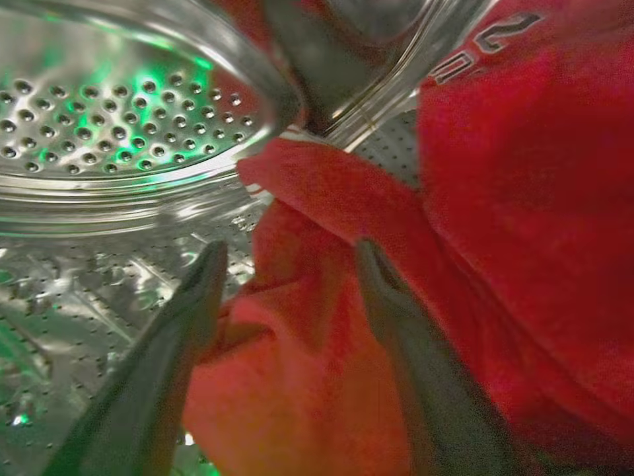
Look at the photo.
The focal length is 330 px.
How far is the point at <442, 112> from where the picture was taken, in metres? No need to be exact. About 0.18 metres.
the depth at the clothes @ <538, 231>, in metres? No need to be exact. About 0.13 metres.
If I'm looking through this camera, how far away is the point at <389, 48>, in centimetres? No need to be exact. I'd say 27 centimetres.
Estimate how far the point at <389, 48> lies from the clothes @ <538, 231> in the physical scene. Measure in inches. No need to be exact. That's roughly 8 inches.
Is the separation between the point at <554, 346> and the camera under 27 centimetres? yep
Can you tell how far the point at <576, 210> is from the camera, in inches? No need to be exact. It's about 5 inches away.
